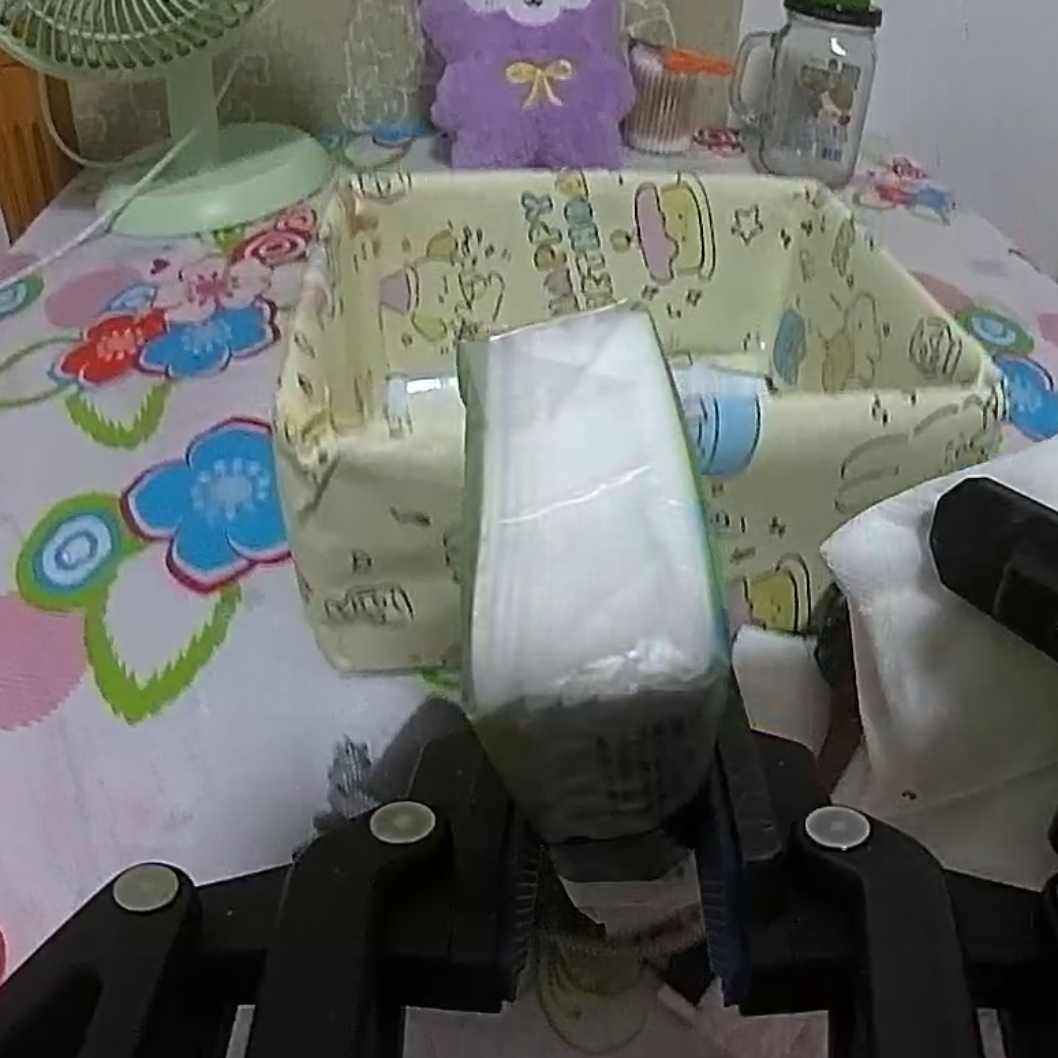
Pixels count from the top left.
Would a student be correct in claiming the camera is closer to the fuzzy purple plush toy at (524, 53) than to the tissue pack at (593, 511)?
no
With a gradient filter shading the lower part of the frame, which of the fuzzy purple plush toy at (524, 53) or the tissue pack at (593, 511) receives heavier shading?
the tissue pack
